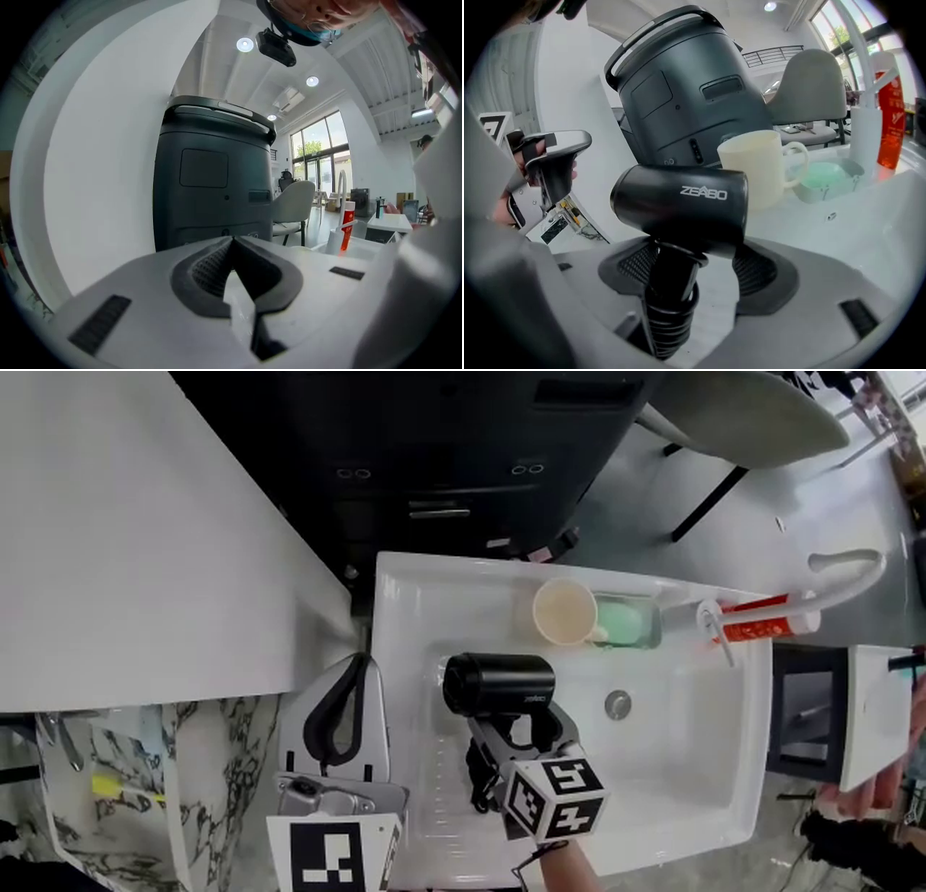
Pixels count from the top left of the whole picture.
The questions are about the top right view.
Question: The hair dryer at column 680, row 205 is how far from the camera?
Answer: 3.0 inches

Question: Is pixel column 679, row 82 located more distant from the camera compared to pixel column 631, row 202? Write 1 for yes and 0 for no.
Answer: 1

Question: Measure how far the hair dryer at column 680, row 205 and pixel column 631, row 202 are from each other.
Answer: 1.8 inches

